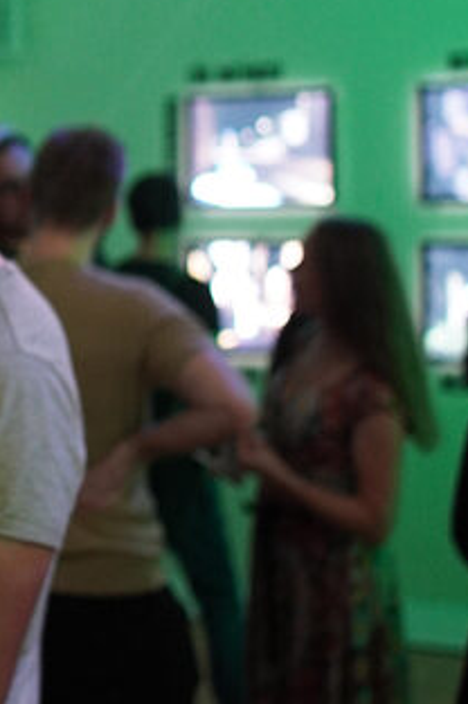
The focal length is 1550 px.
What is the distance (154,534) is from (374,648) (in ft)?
2.07

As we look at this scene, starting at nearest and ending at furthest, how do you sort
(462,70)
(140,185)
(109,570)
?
(109,570)
(140,185)
(462,70)

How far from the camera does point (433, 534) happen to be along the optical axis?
231 inches

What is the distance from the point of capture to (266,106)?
20.2 feet

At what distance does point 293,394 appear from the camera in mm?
3232

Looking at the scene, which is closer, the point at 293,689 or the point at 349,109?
the point at 293,689

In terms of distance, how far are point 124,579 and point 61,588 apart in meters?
0.11

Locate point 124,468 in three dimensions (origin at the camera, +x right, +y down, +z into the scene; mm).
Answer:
(-191, 204, 2737)

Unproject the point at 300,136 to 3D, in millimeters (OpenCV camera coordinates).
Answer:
(264, -853, 6106)

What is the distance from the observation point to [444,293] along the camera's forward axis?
5.92 m

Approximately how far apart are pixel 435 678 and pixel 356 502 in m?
2.53

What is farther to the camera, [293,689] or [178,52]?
[178,52]

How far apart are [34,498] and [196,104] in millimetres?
4941

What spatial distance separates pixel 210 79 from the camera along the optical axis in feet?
20.4

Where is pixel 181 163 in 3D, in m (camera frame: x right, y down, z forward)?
(-0.22, -0.77, 6.32)

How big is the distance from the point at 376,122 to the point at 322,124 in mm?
213

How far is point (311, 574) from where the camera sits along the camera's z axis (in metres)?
3.17

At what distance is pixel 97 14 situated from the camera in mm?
6381

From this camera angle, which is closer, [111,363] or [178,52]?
[111,363]

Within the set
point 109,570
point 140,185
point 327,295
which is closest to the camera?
point 109,570

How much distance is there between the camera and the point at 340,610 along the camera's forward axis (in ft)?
10.2

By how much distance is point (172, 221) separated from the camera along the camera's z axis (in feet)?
14.4

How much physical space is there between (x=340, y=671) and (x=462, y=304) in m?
2.97
